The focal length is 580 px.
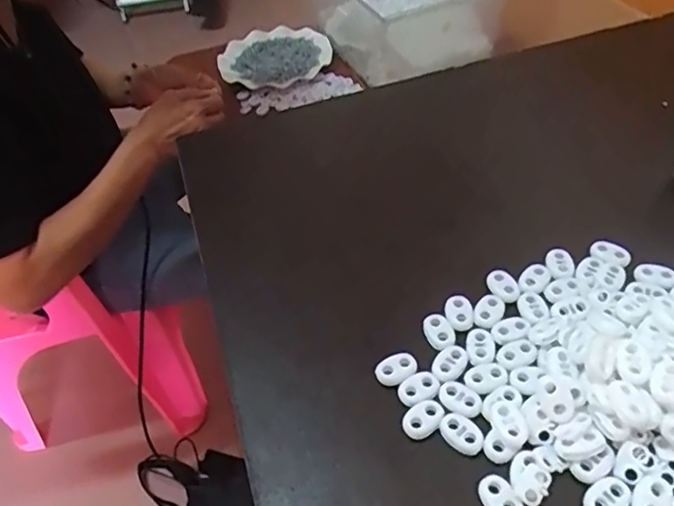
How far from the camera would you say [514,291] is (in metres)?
0.337

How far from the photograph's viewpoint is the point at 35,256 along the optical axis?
660 mm

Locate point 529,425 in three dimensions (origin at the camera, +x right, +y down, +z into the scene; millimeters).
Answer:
(92, 83, 277)

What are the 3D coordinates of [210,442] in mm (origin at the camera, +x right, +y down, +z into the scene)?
(-244, 365, 1117)

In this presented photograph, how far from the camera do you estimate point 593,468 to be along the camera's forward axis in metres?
0.264

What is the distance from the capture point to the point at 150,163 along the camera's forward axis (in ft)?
2.472

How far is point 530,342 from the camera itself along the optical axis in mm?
311

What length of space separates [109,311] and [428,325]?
0.719 meters

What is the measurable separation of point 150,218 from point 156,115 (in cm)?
13.8

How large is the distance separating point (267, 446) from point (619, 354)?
177 mm

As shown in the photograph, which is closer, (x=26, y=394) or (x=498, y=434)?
(x=498, y=434)

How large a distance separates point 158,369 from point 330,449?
2.646 ft

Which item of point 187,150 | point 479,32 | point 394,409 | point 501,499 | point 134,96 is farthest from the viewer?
point 134,96

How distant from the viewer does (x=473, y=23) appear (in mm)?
816

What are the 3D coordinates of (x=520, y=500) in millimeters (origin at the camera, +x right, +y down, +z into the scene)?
(81, 110, 257)

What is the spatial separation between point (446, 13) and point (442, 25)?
0.017m

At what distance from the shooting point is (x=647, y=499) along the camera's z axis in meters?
0.253

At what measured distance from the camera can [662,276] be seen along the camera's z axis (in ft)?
1.100

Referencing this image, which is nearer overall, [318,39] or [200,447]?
[318,39]

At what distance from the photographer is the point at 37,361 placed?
3.773ft

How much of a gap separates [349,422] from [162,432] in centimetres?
93.0

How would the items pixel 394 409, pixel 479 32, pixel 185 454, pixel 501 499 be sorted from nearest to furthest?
1. pixel 501 499
2. pixel 394 409
3. pixel 479 32
4. pixel 185 454

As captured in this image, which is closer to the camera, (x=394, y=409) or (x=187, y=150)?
(x=394, y=409)
